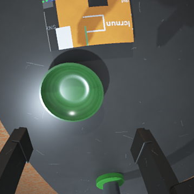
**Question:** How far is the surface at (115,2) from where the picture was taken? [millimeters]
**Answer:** About 151 millimeters from the camera.

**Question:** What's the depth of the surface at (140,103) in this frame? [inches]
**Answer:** It's 9.6 inches away.

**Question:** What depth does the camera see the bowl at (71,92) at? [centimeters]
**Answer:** 21.7 centimeters or so.

